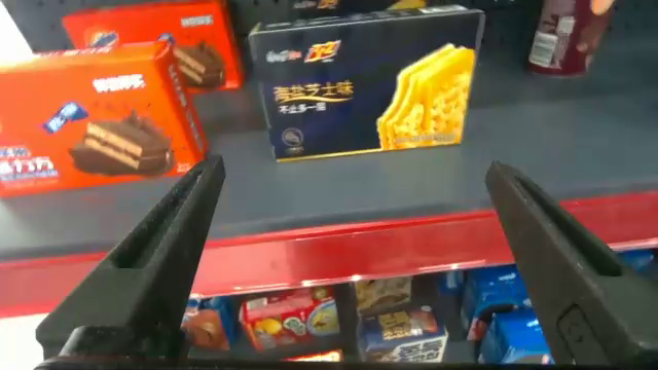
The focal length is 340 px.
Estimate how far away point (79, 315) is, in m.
0.064
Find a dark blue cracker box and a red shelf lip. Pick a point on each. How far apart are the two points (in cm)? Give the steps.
Dark blue cracker box: at (403, 334), depth ~ 42.8 cm
Red shelf lip: at (348, 252), depth ~ 23.6 cm
Offset across the image ~ 16.4 cm
Depth offset = 42.8 - 23.6 = 19.2 cm
Distance = sqrt(offset across the image**2 + depth offset**2) = sqrt(16.4**2 + 19.2**2) = 25.3 cm
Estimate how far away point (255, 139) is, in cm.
32.2
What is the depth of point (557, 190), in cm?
24.3
